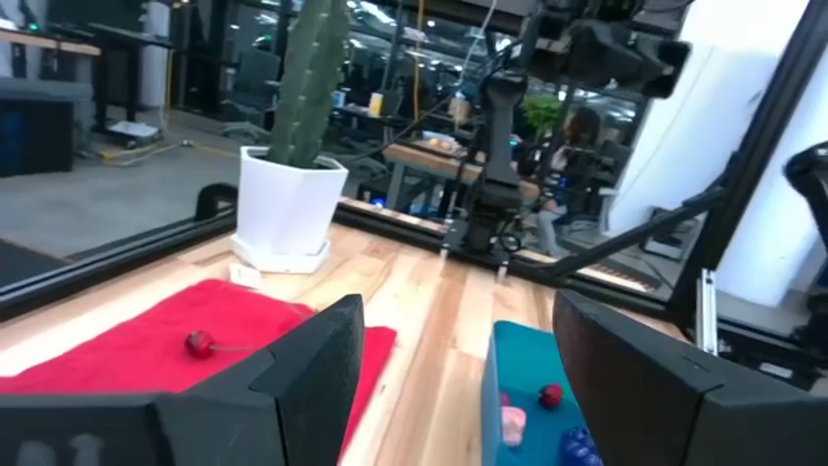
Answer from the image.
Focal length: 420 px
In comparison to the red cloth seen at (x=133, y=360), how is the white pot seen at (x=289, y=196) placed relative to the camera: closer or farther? farther
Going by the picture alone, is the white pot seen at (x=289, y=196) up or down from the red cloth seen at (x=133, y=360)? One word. up
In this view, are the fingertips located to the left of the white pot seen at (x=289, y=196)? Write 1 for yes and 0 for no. 0
